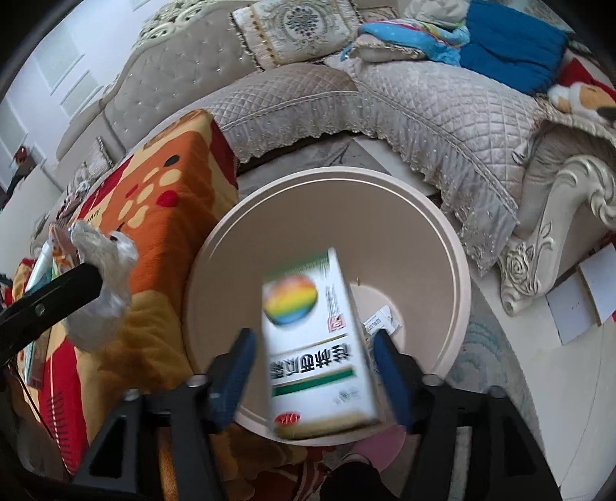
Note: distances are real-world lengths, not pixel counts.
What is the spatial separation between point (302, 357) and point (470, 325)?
561 mm

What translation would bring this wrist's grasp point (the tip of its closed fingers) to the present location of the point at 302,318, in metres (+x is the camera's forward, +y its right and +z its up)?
(-0.021, -0.004, 0.016)

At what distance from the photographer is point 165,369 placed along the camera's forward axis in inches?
4.82

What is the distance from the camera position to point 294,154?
3.361ft

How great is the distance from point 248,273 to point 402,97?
702mm

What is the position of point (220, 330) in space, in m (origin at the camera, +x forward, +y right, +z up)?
(0.240, -0.097, -0.061)

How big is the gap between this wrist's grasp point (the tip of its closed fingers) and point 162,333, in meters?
0.103

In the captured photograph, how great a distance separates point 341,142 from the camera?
994 millimetres

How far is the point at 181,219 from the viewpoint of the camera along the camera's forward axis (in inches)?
8.14

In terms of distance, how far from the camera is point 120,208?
0.811ft

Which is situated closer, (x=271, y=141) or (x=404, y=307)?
(x=404, y=307)

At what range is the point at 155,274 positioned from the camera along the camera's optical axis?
0.157 metres

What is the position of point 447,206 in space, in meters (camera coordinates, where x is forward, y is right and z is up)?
(0.549, 0.372, 0.182)

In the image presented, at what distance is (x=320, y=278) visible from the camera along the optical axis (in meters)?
0.117

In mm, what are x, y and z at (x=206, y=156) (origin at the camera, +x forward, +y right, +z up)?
(327, -169, 191)

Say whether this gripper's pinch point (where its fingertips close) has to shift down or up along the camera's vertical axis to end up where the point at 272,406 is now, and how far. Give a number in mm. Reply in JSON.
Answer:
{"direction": "down", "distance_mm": 21}

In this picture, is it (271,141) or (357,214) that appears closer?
(357,214)

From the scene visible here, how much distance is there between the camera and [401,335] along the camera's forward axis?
0.349 m

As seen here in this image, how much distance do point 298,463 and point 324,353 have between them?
0.776 ft

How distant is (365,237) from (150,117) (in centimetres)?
167.5

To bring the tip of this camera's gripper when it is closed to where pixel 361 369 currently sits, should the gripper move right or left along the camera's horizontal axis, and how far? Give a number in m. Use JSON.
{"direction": "right", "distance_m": 0.020}

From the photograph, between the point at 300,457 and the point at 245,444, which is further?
the point at 300,457

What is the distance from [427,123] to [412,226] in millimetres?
490

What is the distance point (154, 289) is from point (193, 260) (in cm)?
8.4

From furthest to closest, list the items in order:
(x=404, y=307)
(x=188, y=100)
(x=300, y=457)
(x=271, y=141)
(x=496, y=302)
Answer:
(x=188, y=100), (x=271, y=141), (x=496, y=302), (x=404, y=307), (x=300, y=457)

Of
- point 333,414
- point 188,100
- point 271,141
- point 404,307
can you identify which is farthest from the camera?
point 188,100

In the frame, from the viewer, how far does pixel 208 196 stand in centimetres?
27.6
